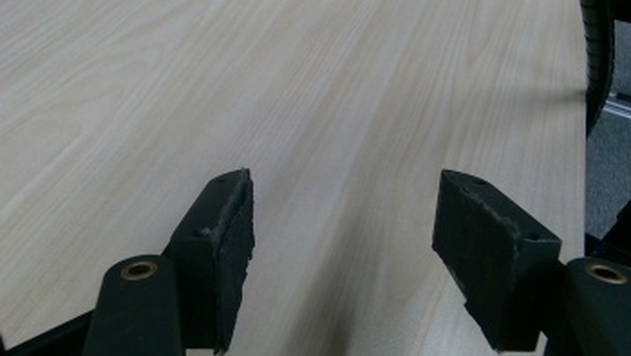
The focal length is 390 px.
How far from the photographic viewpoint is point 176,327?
2.18 inches

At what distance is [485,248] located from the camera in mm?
81

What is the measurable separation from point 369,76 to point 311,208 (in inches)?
3.53

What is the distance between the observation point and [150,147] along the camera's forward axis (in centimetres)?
18.0

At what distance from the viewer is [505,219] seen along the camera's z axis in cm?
7.7

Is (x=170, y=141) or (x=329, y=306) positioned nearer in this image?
(x=329, y=306)

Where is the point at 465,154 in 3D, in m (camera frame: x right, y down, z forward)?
(0.073, -0.011, 0.192)

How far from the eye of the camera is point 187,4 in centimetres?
24.2

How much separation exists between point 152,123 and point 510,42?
0.708 feet

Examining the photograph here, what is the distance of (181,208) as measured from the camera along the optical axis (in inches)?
6.47

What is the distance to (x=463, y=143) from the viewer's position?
0.196 meters

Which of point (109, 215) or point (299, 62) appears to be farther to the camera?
point (299, 62)

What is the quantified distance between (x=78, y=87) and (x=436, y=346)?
0.204m

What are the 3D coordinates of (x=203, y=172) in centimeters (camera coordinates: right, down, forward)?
(-5.0, -0.2, 17.5)

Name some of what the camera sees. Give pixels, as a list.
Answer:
- dark chair wheel (595, 40)

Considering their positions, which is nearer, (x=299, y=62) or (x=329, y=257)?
(x=329, y=257)

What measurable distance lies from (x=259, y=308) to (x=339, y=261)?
0.117 ft

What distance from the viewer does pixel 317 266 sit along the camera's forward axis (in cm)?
15.5
